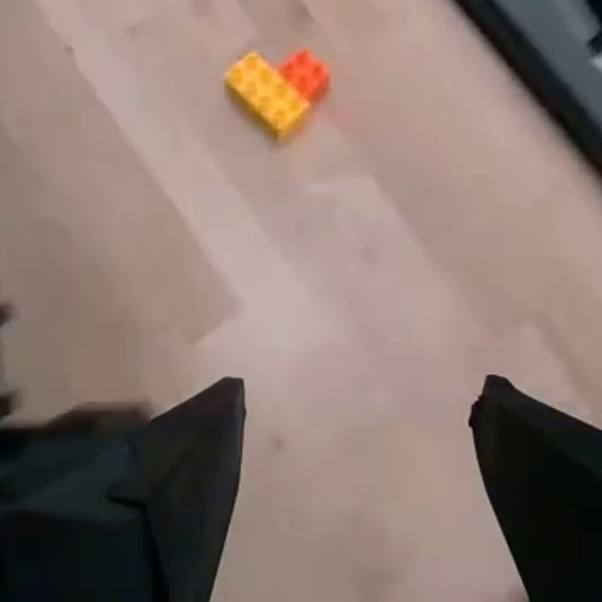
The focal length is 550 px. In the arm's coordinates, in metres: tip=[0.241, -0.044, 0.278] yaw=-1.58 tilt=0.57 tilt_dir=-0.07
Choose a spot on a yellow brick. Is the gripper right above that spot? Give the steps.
Yellow brick: pixel (256, 84)
Going straight down, the gripper lands at: (310, 413)
Offset right in the image ≈ -0.043 m
Offset up in the image ≈ 0.246 m
Image right, in the arm's axes = (cos(yaw), sin(yaw)) = (cos(-1.58), sin(-1.58)) = (-0.009, -1.000)
Image up, in the arm's axes = (-sin(yaw), cos(yaw)) = (1.000, -0.009)
Move = offset right × image right + offset up × image up = -0.043 × (-0.009, -1.000) + 0.246 × (1.000, -0.009) = (0.246, 0.041) m
Goal = tip + move = (0.241, -0.044) + (0.246, 0.041) = (0.487, -0.003) m
Length of the move = √(0.246² + 0.041²) = 0.249 m
Lined up (within 0.02 m)? 0.249 ≥ 0.02, so no
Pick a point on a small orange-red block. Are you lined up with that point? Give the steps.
Small orange-red block: pixel (305, 72)
Going straight down, the gripper lands at: (310, 413)
Offset right in the image ≈ -0.006 m
Offset up in the image ≈ 0.260 m
Image right, in the arm's axes = (cos(yaw), sin(yaw)) = (cos(-1.58), sin(-1.58)) = (-0.009, -1.000)
Image up, in the arm's axes = (-sin(yaw), cos(yaw)) = (1.000, -0.009)
Move = offset right × image right + offset up × image up = -0.006 × (-0.009, -1.000) + 0.260 × (1.000, -0.009) = (0.260, 0.004) m
Goal = tip + move = (0.241, -0.044) + (0.260, 0.004) = (0.501, -0.040) m
Length of the move = √(0.260² + 0.004²) = 0.260 m
Lined up (within 0.02 m)? 0.260 ≥ 0.02, so no
